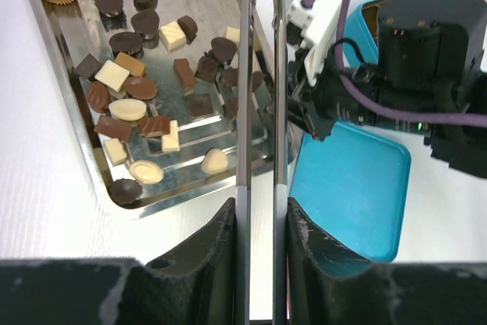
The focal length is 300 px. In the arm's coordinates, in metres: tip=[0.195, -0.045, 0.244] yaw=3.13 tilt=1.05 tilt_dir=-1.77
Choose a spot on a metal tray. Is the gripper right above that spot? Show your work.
Metal tray: at (77, 29)
Going straight down, the gripper lands at: (205, 204)
Offset right in the picture: about -0.153 m
Offset up in the picture: about 0.200 m
Picture right, in the arm's axes = (cos(yaw), sin(yaw)) = (cos(3.13), sin(3.13)) = (-1.000, 0.012)
Picture up, in the arm's axes = (-sin(yaw), cos(yaw)) = (-0.012, -1.000)
Move = offset right * picture right + offset up * picture up = -0.153 * (-1.000, 0.012) + 0.200 * (-0.012, -1.000) = (0.151, -0.202) m
New position = tip + move = (0.195, -0.045) + (0.151, -0.202) = (0.346, -0.247) m
Length of the move = sqrt(0.151^2 + (-0.202)^2) = 0.252 m
Lined up (within 0.02 m)? 0.252 >= 0.02, so no
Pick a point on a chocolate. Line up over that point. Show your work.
Chocolate: at (114, 128)
Going straight down, the gripper lands at: (205, 204)
Offset right in the picture: about -0.106 m
Offset up in the picture: about 0.086 m
Picture right, in the arm's axes = (cos(yaw), sin(yaw)) = (cos(3.13), sin(3.13)) = (-1.000, 0.012)
Picture up, in the arm's axes = (-sin(yaw), cos(yaw)) = (-0.012, -1.000)
Move = offset right * picture right + offset up * picture up = -0.106 * (-1.000, 0.012) + 0.086 * (-0.012, -1.000) = (0.105, -0.087) m
New position = tip + move = (0.195, -0.045) + (0.105, -0.087) = (0.300, -0.132) m
Length of the move = sqrt(0.105^2 + (-0.087)^2) = 0.136 m
Lined up to begin with (within 0.02 m)? 0.136 >= 0.02, so no
